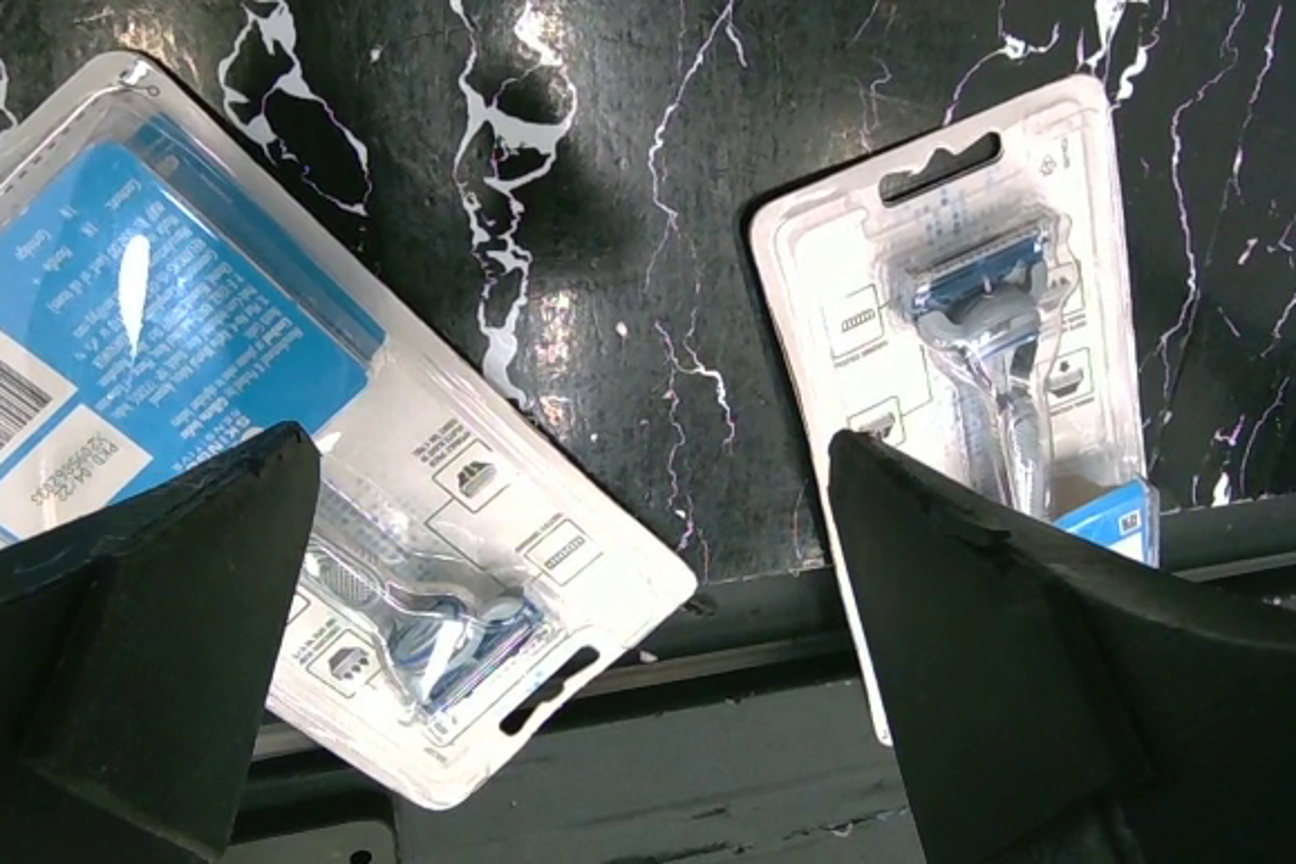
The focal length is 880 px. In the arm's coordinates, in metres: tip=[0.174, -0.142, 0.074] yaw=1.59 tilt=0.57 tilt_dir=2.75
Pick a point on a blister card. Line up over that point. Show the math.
Blister card: at (117, 303)
Spot straight below the gripper: (513, 323)
Offset right in the picture ≈ -0.081 m
Offset up in the picture ≈ 0.017 m
Picture right, in the arm's axes = (cos(yaw), sin(yaw)) = (cos(1.59), sin(1.59)) = (-0.019, 1.000)
Picture up, in the arm's axes = (-sin(yaw), cos(yaw)) = (-1.000, -0.019)
Move = offset right × picture right + offset up × picture up = -0.081 × (-0.019, 1.000) + 0.017 × (-1.000, -0.019) = (-0.015, -0.081) m
Target = tip + move = (0.174, -0.142) + (-0.015, -0.081) = (0.159, -0.223) m
Length of the move = √((-0.015)² + (-0.081)²) = 0.082 m
Lined up before the move (within 0.02 m)? 0.082 ≥ 0.02, so no
